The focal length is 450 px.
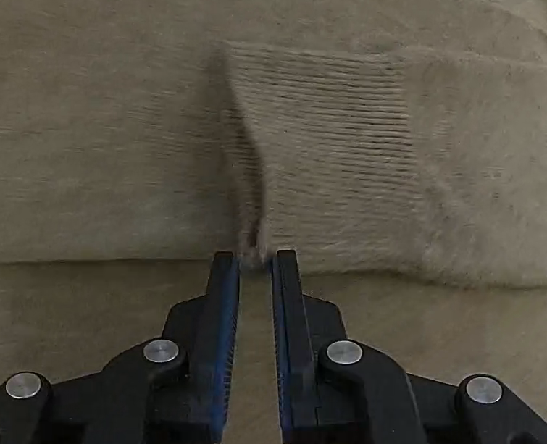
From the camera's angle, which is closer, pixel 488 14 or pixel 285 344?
pixel 285 344

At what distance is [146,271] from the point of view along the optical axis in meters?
0.136

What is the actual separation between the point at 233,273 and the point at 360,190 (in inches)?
2.79

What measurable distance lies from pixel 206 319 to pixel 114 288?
52 mm

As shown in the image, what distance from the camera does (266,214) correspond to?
14.7 centimetres

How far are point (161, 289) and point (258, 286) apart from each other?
1.35 inches

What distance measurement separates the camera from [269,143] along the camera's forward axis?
0.149 metres

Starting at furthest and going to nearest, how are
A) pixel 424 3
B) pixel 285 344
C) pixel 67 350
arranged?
pixel 424 3
pixel 67 350
pixel 285 344

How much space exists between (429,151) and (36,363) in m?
0.168

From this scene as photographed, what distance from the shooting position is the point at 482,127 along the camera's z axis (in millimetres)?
193

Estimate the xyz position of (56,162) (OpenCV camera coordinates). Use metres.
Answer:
(-0.065, -0.016, 0.122)

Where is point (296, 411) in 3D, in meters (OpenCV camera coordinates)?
(0.004, 0.034, 0.074)

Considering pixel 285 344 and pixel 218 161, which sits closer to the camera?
pixel 285 344

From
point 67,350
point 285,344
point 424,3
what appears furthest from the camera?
point 424,3

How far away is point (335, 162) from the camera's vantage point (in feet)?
0.524

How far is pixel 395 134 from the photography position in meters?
0.171

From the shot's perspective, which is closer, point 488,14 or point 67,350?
point 67,350

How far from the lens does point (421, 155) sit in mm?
176

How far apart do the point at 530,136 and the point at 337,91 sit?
12.7 cm

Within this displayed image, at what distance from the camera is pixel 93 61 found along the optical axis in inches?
4.94

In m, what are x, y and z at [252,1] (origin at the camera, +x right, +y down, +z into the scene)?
(-0.007, -0.080, 0.148)

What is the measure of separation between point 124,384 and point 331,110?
12.3 cm

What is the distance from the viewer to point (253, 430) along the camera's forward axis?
14.9 centimetres
